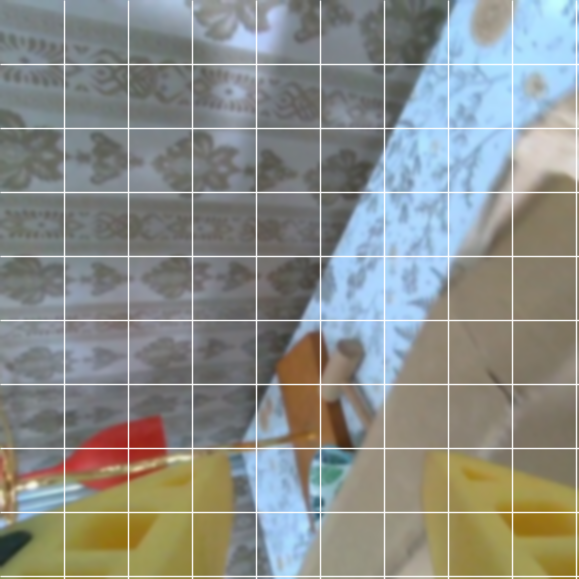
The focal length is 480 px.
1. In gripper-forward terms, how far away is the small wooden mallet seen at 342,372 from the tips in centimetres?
33.3 cm in the pointing direction.
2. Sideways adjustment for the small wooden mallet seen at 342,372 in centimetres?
2.3 cm to the right.
